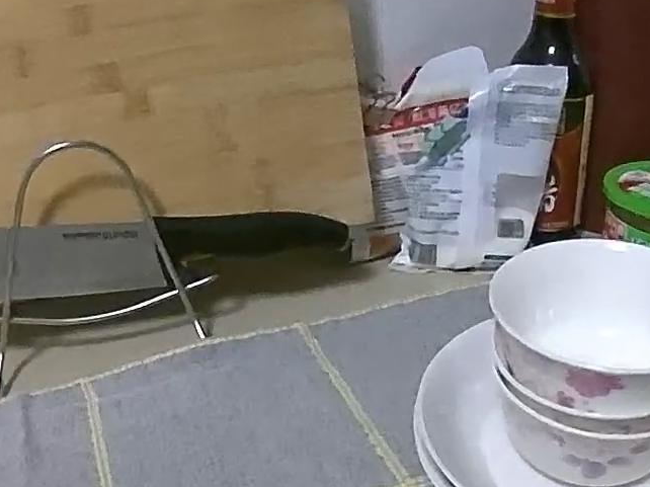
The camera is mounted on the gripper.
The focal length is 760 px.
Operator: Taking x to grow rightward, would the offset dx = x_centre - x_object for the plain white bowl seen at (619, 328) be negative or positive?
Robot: Negative
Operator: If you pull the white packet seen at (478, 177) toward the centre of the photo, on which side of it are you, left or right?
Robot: Left
